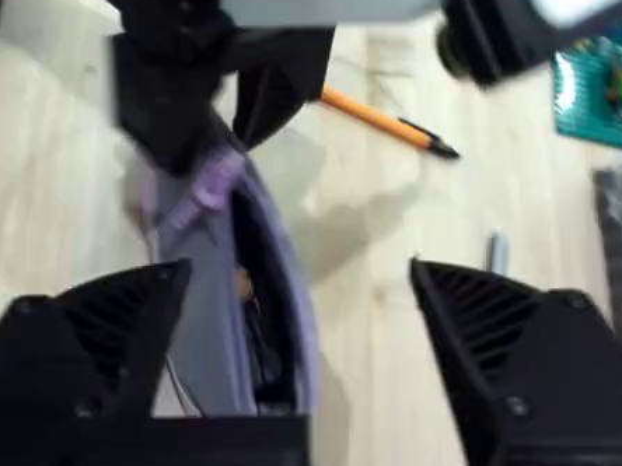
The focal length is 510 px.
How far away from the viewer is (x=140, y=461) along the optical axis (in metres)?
0.094

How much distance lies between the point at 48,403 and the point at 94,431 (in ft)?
0.058

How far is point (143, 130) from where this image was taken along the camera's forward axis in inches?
9.48

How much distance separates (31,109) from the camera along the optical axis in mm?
357

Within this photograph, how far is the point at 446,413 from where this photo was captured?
393 mm

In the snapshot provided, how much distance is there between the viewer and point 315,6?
0.535 ft

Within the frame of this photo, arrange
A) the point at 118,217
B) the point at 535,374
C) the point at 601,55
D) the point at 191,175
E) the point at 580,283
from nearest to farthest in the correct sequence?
the point at 535,374 < the point at 191,175 < the point at 118,217 < the point at 580,283 < the point at 601,55

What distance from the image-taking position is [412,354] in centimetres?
39.7

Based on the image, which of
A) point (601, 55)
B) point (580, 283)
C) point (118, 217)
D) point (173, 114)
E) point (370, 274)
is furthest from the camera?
point (601, 55)

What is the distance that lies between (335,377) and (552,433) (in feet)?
0.903

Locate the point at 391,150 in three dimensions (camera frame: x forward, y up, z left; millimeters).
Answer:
(437, 71, -68)

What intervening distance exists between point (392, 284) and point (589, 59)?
0.339 m

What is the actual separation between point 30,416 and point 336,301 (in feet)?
0.961

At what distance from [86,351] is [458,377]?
0.311 ft

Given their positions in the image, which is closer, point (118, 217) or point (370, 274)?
point (118, 217)

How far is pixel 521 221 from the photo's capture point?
459mm

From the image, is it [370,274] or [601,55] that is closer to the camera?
[370,274]

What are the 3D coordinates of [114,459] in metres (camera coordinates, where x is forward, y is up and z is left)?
(0.095, -0.042, 0.037)

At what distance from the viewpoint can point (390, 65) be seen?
0.459 m

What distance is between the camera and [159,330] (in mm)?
142

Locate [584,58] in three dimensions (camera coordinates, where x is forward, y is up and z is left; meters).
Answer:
(0.534, 0.181, -0.283)

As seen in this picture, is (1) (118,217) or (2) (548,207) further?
(2) (548,207)

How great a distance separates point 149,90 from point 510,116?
373 mm
